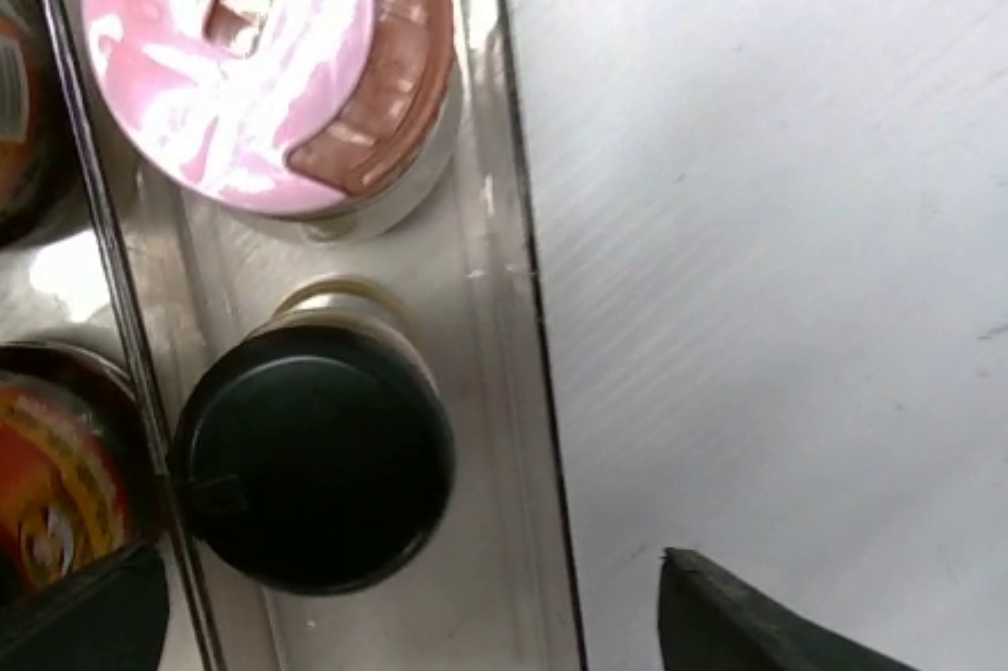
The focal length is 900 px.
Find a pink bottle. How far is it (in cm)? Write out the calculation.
Pixel: (271, 42)
Edges: (95, 73), (457, 73)
Size in the image = 457 − 95 = 362 px
Real size ≈ 4.5 cm
Depth = focal length × real size / size in the image = 900 × 4.5 / 362 = 11.2 cm
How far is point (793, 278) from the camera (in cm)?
23.2
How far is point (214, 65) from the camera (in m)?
0.111
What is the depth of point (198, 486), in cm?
12.5
